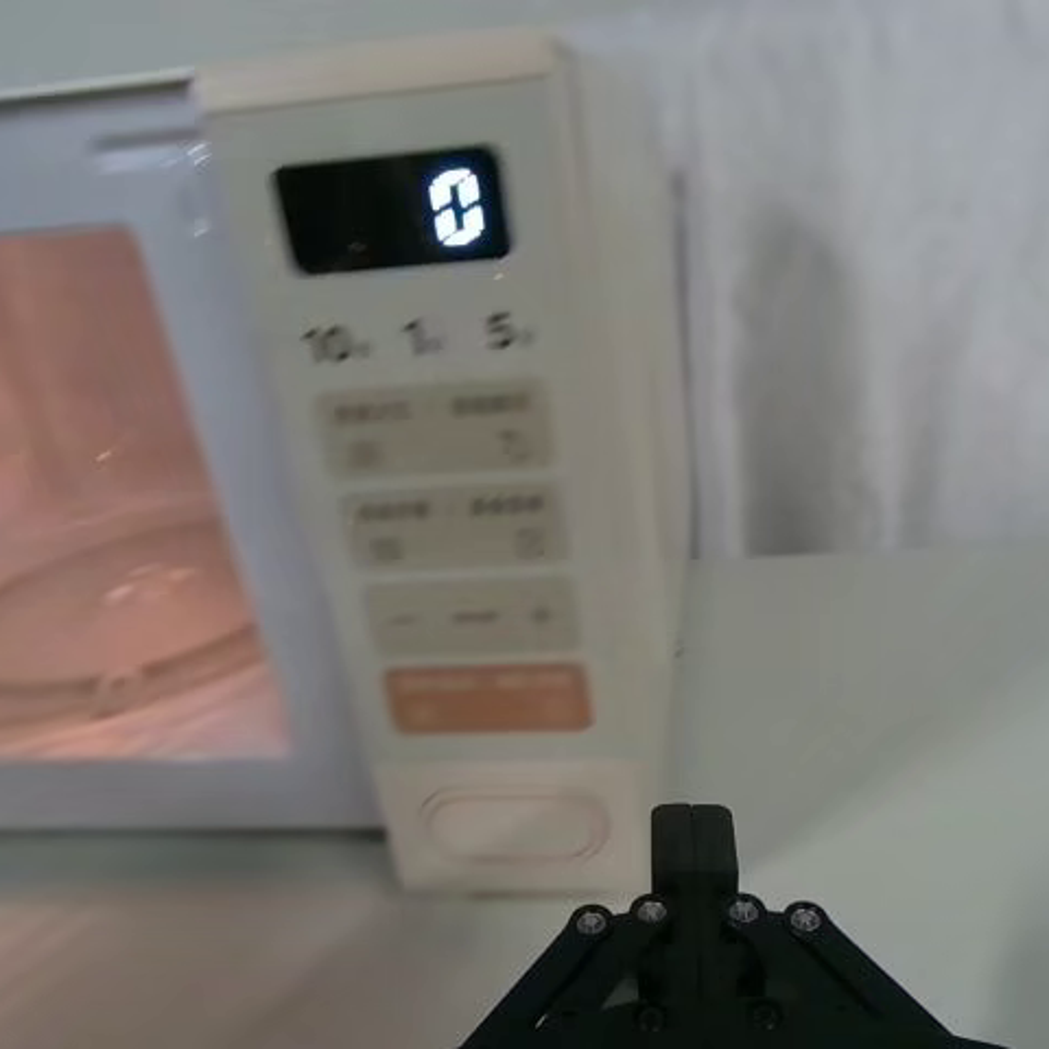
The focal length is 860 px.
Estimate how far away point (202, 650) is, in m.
0.383
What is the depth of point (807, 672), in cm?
40.2
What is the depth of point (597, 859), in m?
0.268
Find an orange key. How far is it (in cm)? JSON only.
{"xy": [490, 700], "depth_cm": 24.4}
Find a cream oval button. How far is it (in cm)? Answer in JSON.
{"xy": [514, 822], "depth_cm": 26.3}
